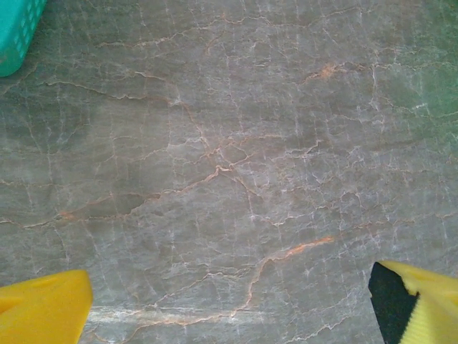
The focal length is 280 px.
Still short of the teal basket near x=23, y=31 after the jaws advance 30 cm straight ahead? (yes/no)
no
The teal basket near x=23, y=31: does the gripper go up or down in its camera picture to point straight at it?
up
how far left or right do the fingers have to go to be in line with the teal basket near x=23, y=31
left: 12.8 cm
